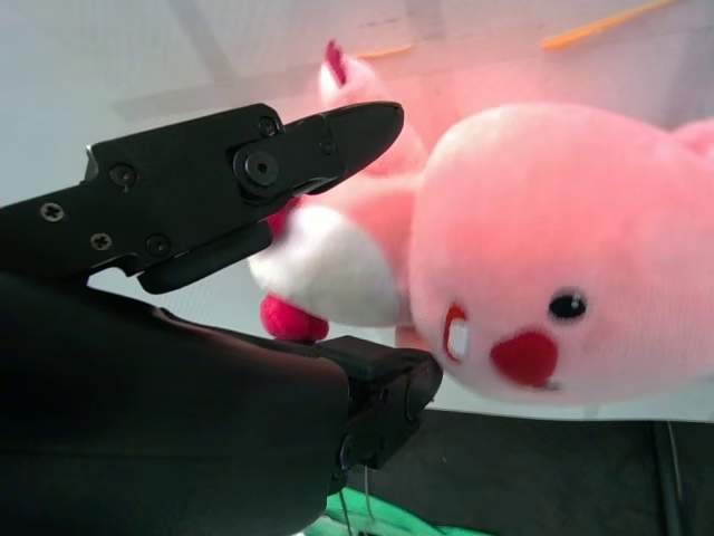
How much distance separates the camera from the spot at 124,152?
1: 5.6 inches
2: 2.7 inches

2

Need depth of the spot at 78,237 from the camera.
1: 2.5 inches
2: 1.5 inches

1

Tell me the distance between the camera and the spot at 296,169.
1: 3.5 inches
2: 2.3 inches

1

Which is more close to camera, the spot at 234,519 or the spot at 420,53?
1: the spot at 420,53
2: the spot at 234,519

2

